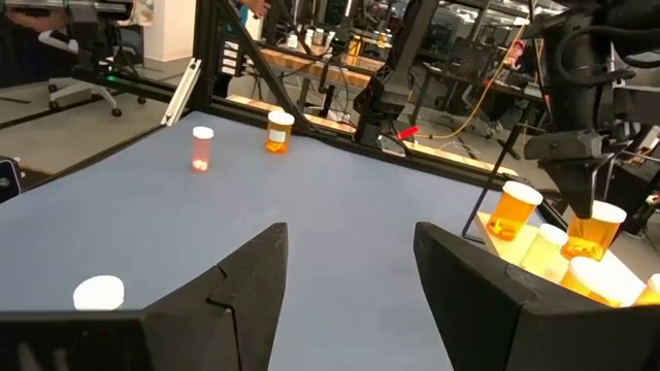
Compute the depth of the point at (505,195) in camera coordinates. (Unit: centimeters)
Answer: 41.7 centimeters
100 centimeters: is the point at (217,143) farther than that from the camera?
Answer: Nope
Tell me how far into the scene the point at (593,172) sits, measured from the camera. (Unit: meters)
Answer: 0.334 meters
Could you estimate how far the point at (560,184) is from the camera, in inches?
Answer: 14.0 inches
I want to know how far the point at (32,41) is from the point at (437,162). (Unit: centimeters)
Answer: 323.3 centimeters
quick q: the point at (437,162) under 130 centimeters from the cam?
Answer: Yep
